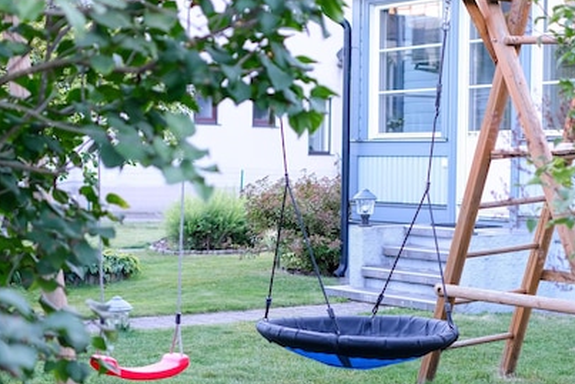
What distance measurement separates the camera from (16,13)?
1627mm

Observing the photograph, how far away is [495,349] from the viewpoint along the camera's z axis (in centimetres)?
771

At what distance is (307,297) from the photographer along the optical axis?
9939 millimetres

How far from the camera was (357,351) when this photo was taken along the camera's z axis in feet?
15.4

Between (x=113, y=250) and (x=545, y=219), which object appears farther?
(x=113, y=250)

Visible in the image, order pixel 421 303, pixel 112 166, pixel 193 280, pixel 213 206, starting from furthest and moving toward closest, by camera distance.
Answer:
1. pixel 213 206
2. pixel 193 280
3. pixel 421 303
4. pixel 112 166

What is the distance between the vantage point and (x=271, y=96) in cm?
211

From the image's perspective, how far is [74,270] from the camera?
2278 millimetres

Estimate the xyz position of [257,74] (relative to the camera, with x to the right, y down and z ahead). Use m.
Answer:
(-0.06, -0.24, 2.15)

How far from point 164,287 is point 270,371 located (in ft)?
13.7

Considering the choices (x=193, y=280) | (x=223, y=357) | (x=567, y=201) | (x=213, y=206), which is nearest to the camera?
(x=567, y=201)

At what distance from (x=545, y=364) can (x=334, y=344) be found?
276cm

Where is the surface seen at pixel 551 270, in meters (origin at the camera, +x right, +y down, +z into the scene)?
(1.52, 0.45, 5.92)

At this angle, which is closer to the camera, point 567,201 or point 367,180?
point 567,201

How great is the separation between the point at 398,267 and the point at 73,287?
338 cm

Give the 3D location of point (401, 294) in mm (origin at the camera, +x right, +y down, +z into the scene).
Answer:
(1083, 975, 9757)

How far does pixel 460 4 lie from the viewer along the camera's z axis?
34.7ft

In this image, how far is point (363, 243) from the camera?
33.7 feet

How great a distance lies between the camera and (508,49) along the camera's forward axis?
548 centimetres

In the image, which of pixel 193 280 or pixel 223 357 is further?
pixel 193 280

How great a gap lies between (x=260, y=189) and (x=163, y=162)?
11.8 m

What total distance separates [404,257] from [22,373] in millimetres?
8611

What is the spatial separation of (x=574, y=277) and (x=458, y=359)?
7.90ft
